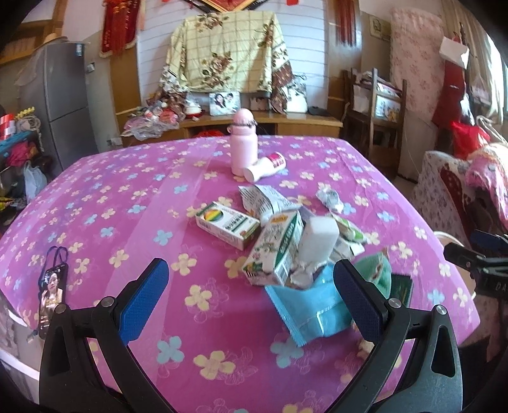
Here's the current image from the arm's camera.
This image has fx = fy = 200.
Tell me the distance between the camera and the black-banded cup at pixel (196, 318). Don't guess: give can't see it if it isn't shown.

can't see it

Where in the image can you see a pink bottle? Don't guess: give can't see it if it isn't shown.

(243, 142)

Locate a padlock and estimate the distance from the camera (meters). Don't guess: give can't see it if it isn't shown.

can't see it

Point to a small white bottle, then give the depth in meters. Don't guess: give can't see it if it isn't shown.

(265, 166), 0.468 m

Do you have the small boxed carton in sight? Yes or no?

Yes.

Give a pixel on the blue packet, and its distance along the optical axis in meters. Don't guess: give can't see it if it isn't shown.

(304, 305), 0.169 m

